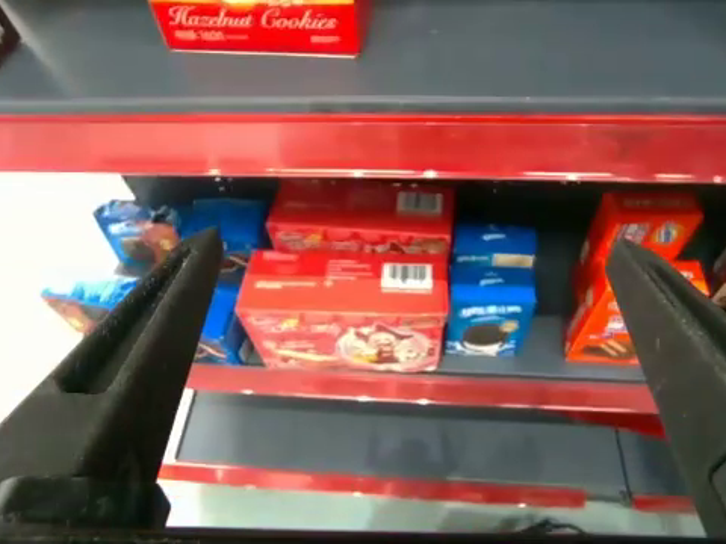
Looking through the camera, the spot at (x=256, y=145) is about 12.8 inches away.
Between the spot at (x=513, y=510) and the spot at (x=351, y=309), the distance is 26.2 inches.
The z-distance from the camera to the spot at (x=375, y=337) is 22.4 inches.
The distance between the lens and the spot at (x=685, y=228) is 21.3 inches.
In this image, the depth of the spot at (x=351, y=309) is roughly 21.1 inches.
Between the spot at (x=109, y=296) and the spot at (x=513, y=510), the more distant from the lens is the spot at (x=513, y=510).
